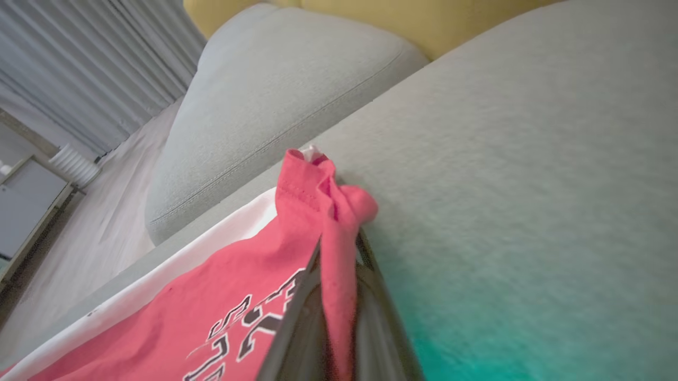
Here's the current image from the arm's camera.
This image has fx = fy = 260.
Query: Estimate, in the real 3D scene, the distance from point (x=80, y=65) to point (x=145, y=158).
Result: Around 1.62m
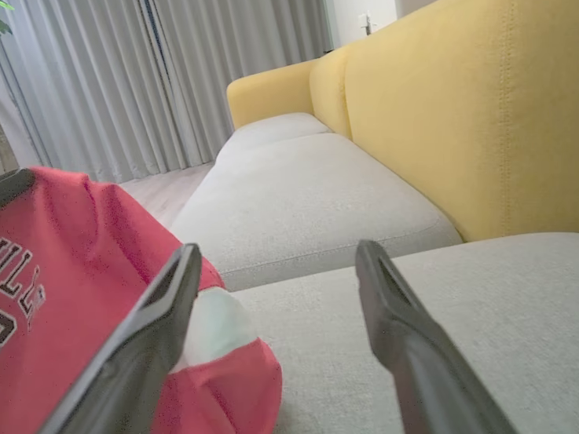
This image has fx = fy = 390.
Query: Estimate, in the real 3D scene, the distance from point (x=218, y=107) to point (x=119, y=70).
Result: Around 0.94m
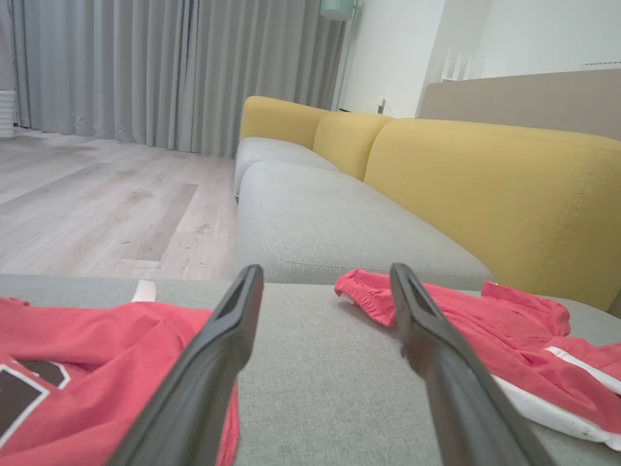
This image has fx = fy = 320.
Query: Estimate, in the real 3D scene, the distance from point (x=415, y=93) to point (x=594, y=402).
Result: Around 1.90m
